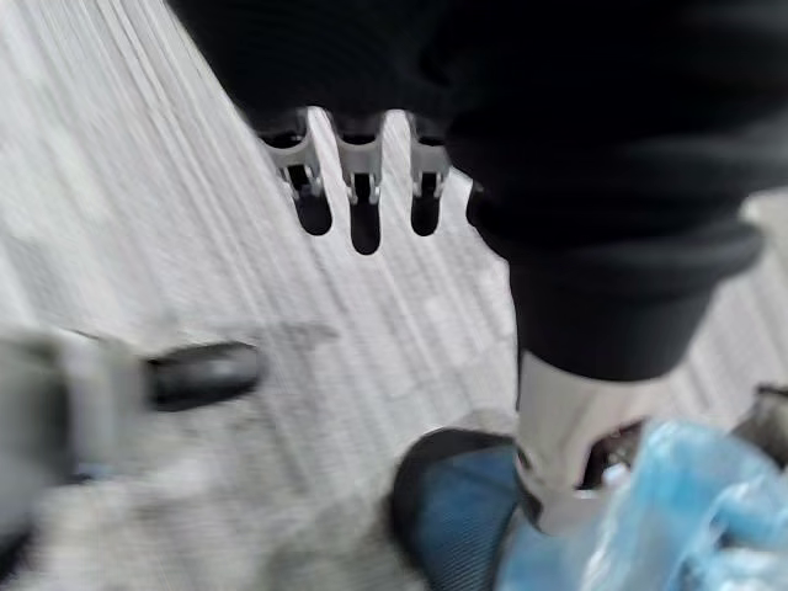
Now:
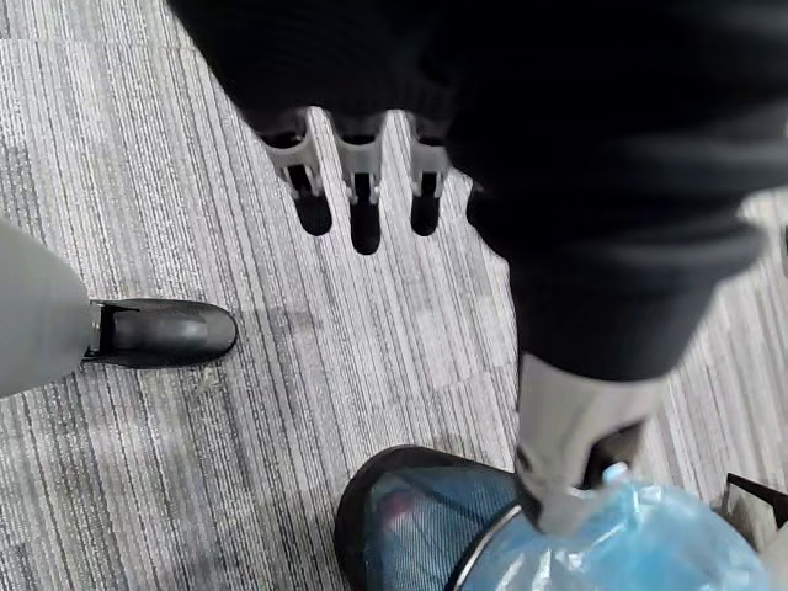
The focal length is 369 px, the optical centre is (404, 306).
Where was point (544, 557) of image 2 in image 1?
hidden
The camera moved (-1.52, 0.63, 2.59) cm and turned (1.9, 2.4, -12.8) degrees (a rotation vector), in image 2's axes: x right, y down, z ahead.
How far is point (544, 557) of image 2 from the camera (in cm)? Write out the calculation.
In image 1: hidden, so can't triangulate
Depth by eye ≈ 21.2 cm
